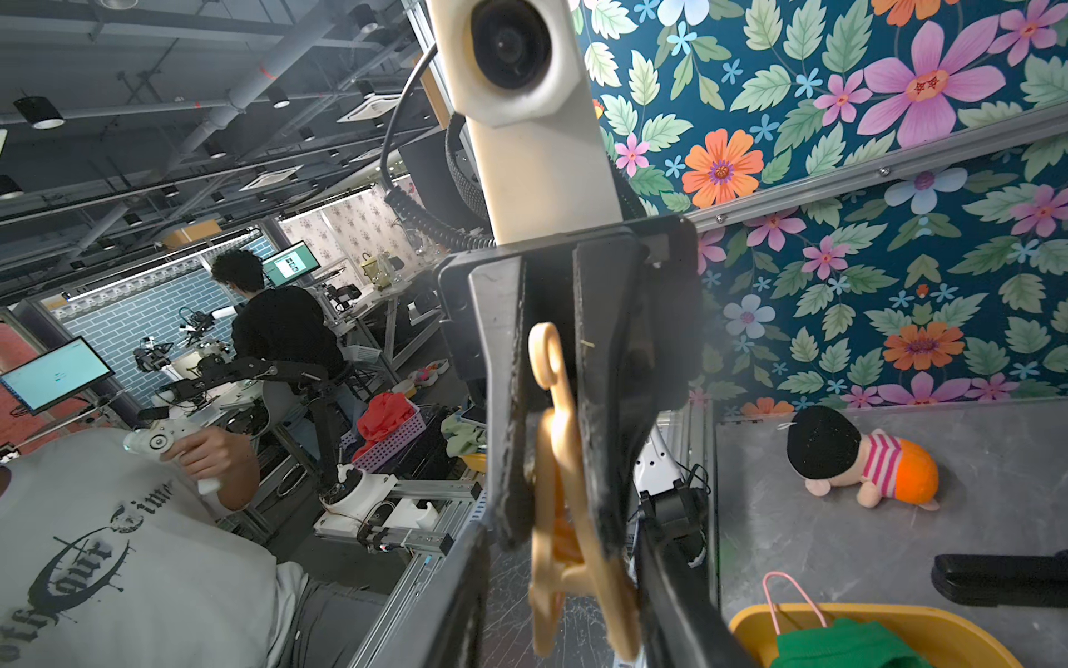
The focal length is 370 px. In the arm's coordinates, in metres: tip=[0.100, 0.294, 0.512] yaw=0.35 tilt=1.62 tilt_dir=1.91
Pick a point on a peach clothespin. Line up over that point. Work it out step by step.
Peach clothespin: pixel (554, 452)
Going straight down, the gripper lands at: (553, 538)
Gap right in the picture ~ 0.008 m
Gap up in the picture ~ 0.001 m
Picture right, in the arm's axes = (cos(yaw), sin(yaw)) = (cos(0.35), sin(0.35)) = (0.939, 0.343)
Picture up, in the arm's axes = (-sin(yaw), cos(yaw)) = (-0.343, 0.939)
Move = gap right * picture right + gap up * picture up = 0.008 * (0.939, 0.343) + 0.001 * (-0.343, 0.939) = (0.007, 0.004) m
New position = tip + move = (0.100, 0.294) + (0.007, 0.004) = (0.107, 0.298) m
Length of the move = sqrt(0.007**2 + 0.004**2) = 0.008 m
Already lined up (within 0.02 m)? 0.008 < 0.02, so yes
